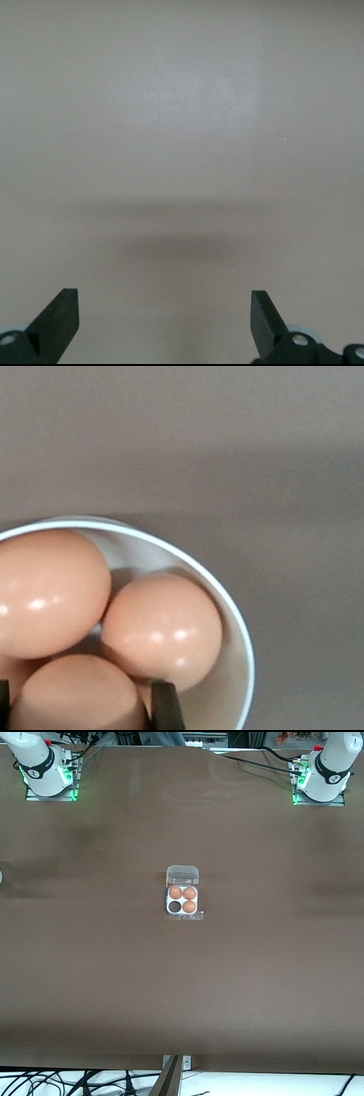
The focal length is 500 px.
Range to the spot at pixel (288, 430)?
around 19.3 cm
Determine whether the spot at pixel (186, 486) or the spot at pixel (196, 602) is closer to the camera.
the spot at pixel (196, 602)
what depth is the spot at pixel (342, 379) at
around 19.0 cm
Give an estimate of the distance between the spot at pixel (16, 684) and the spot at pixel (342, 379).
around 15.8 cm
